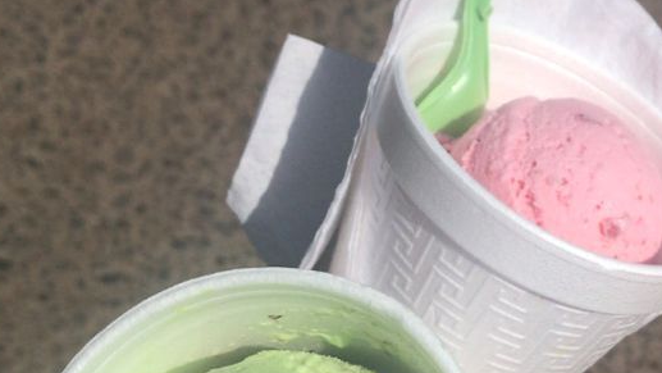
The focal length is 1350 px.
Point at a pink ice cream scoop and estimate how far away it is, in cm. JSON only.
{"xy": [570, 174], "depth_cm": 32.1}
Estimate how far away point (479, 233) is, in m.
0.296
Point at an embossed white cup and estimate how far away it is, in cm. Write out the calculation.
Position in the image: (503, 254)
Edges: (361, 146), (660, 313)
Span in the image = √((660 - 361)² + (313 - 146)²) = 342 px
Real span ≈ 8.0 cm
Depth = focal length × real span / span in the image = 1350 × 8.0 / 342 = 31.6 cm
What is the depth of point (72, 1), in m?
0.446
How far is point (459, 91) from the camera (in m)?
0.337
